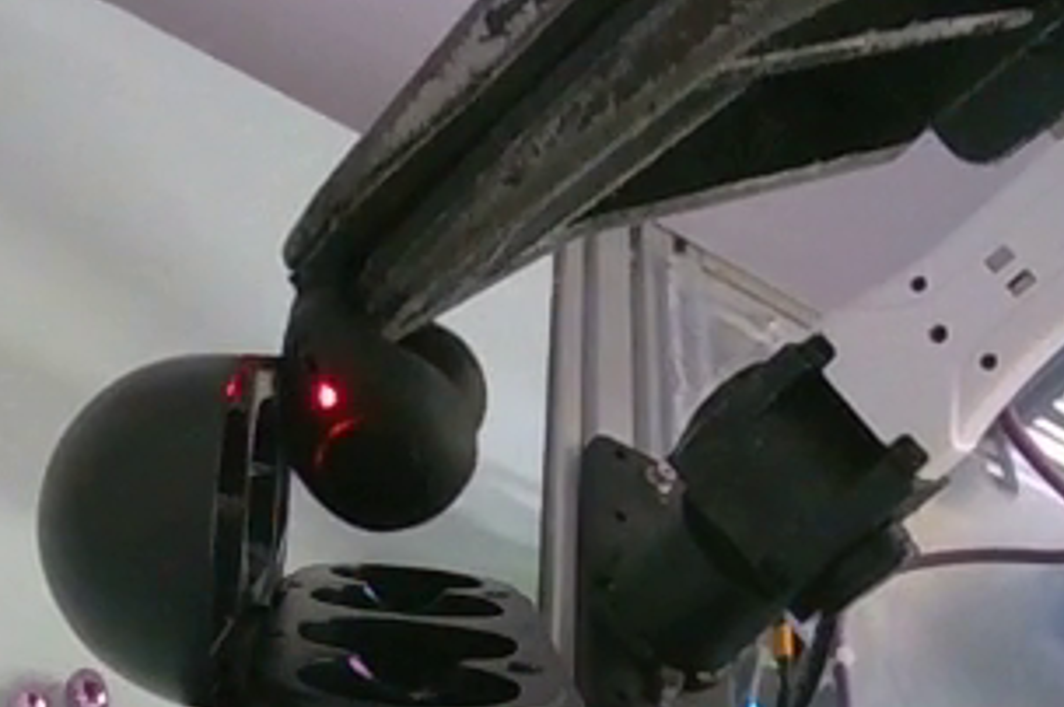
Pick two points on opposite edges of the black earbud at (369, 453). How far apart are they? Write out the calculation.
True size ≈ 1.7 cm
Edge pixels: (353, 527), (395, 339)
Size in the image = √((395 − 353)² + (527 − 339)²) = 193 px
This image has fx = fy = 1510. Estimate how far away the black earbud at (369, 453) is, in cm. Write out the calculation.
Distance from the camera = focal length × true size / size in the image = 1510 × 1.7 / 193 = 13.3 cm
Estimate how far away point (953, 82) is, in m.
0.166
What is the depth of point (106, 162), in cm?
64.2
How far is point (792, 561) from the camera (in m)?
0.534
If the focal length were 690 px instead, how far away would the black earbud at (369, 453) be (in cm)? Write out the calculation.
Distance from the camera = focal length × true size / size in the image = 690 × 1.7 / 193 = 6.1 cm
